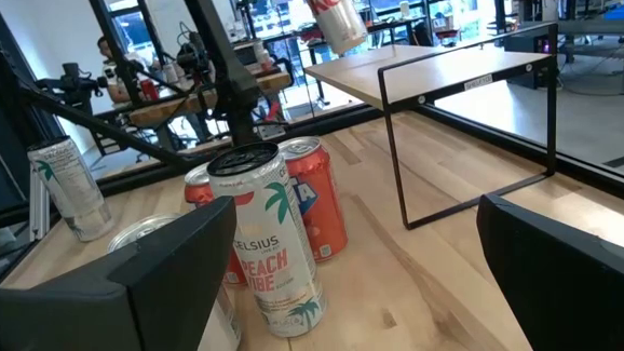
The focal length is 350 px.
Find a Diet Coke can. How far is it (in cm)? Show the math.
Location: (342, 26)
Opposite edges: (316, 20), (351, 1)
Size in pixels = √((351 − 316)² + (20 − 1)²) = 40 px
True size ≈ 6.2 cm
Depth = focal length × true size / size in pixels = 350 × 6.2 / 40 = 54.2 cm
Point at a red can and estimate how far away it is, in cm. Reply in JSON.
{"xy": [306, 156], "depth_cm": 32.9}
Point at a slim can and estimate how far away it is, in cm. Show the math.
Location: (54, 156)
Opposite edges: (46, 142), (97, 236)
Size in pixels = √((97 − 46)² + (236 − 142)²) = 107 px
True size ≈ 16.5 cm
Depth = focal length × true size / size in pixels = 350 × 16.5 / 107 = 54.0 cm
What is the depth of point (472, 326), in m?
0.264
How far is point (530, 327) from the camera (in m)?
0.083
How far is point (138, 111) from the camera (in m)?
1.945
